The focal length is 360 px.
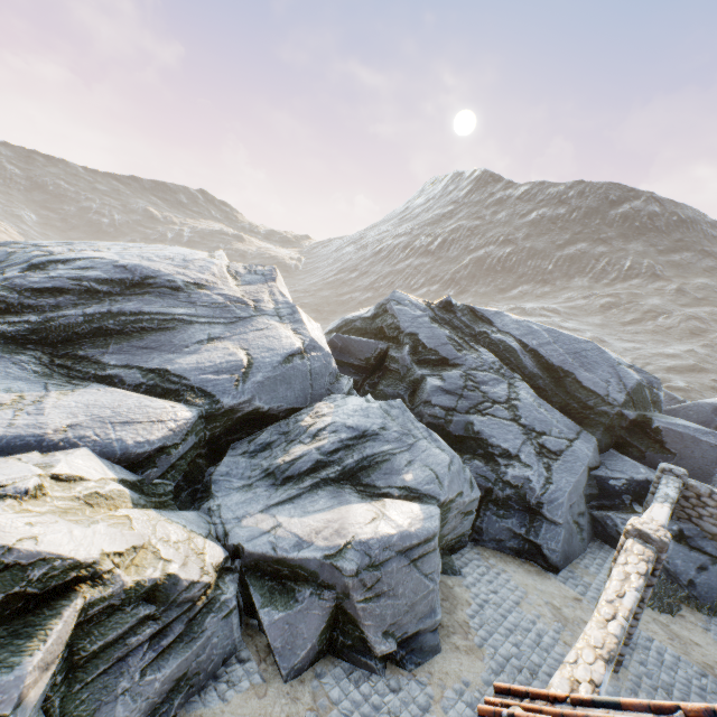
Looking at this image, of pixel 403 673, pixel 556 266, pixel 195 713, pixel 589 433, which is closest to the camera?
pixel 195 713

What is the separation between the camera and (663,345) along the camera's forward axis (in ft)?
146

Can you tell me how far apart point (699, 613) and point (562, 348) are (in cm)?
983

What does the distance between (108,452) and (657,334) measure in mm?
61143

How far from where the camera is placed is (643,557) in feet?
22.5

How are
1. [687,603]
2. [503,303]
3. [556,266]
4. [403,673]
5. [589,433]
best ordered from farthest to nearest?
1. [556,266]
2. [503,303]
3. [589,433]
4. [687,603]
5. [403,673]

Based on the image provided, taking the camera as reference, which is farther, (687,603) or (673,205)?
(673,205)

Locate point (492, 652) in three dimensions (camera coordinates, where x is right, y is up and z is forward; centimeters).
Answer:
(286, -628, 766)

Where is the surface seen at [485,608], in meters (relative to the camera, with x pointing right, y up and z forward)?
(3.11, -6.12, 8.76)

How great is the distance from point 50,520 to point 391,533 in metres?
5.65

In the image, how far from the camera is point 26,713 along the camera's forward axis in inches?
141

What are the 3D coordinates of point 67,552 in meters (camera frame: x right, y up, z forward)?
(-3.72, -2.49, 4.59)

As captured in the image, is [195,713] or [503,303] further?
[503,303]

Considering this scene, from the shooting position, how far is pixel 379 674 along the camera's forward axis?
674cm

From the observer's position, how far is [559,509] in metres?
10.7

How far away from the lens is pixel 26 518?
454 cm

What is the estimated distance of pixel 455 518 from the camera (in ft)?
31.9

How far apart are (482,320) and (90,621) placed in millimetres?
16752

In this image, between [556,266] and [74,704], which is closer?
[74,704]

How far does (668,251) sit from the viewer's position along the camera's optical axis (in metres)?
71.5

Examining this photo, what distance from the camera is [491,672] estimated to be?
284 inches

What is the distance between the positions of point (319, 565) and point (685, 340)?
58.7 metres

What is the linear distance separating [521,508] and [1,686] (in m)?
11.6
